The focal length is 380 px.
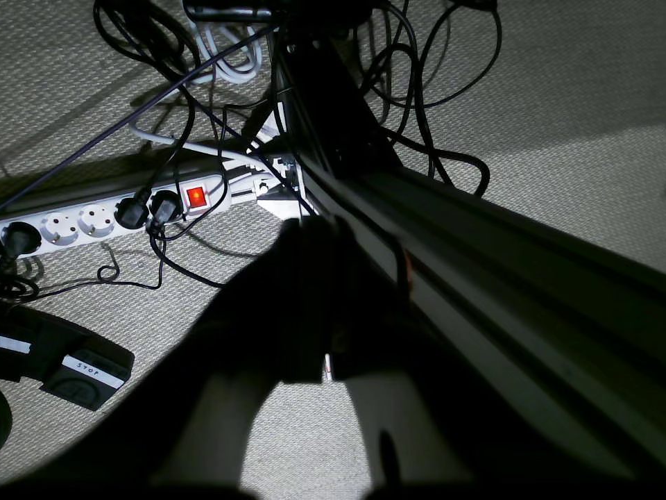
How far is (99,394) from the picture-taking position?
649 mm

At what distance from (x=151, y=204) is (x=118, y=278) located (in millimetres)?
184

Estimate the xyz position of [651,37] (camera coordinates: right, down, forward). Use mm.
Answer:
(565, -378, 700)

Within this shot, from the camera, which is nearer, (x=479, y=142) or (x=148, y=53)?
(x=148, y=53)

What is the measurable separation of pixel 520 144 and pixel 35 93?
783mm

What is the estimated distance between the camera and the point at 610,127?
759 mm

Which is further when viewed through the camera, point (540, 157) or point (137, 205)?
point (540, 157)

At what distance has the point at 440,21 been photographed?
593 millimetres

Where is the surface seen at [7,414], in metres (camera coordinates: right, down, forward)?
(-0.588, 0.297, 0.635)

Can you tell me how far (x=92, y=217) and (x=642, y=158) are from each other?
102.8 centimetres

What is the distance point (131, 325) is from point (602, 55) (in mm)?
962

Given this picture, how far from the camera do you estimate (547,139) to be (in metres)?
0.73

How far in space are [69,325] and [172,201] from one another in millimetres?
312

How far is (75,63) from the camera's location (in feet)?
1.55

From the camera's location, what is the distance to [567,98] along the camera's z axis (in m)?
0.71

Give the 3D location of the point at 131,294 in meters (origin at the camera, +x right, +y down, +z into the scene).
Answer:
(-0.347, 0.076, 0.627)

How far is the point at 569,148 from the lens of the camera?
2.477ft

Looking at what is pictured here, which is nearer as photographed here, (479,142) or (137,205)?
(137,205)

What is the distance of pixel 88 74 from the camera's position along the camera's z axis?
480 mm

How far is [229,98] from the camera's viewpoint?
0.52 meters

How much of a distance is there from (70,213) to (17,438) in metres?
0.52
